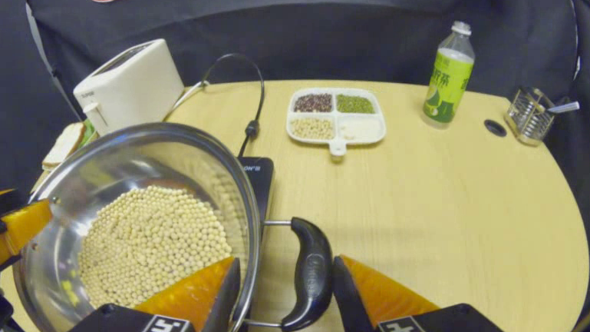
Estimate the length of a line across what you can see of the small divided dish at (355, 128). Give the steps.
Actual size: about 16.3 cm
Opposite edges: (286, 122), (384, 122)
Size in pixels = 384 - 286 = 98 px
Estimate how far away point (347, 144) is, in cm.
35.2
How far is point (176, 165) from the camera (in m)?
0.238
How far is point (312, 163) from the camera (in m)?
0.350
